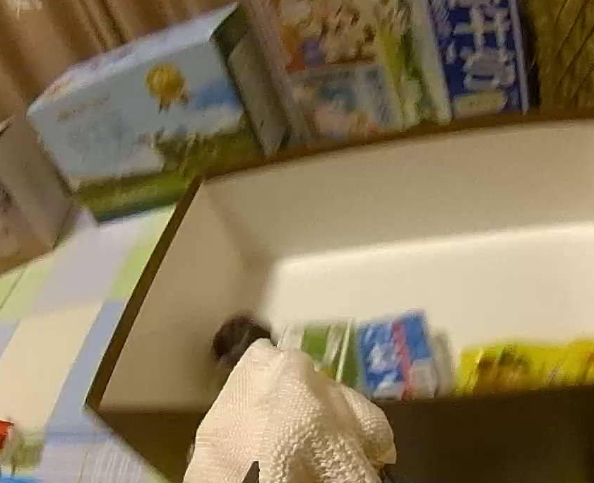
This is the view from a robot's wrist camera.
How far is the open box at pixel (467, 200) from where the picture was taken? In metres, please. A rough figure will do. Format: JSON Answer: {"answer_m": 0.43}
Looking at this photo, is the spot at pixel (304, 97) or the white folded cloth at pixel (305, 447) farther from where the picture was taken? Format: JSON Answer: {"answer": "spot at pixel (304, 97)"}
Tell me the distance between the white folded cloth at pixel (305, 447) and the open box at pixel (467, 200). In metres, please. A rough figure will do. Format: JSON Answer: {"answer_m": 0.35}
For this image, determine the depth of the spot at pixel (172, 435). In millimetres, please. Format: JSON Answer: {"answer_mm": 278}
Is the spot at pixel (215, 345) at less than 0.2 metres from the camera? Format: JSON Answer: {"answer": false}
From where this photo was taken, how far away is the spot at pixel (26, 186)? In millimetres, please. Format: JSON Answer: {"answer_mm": 690}
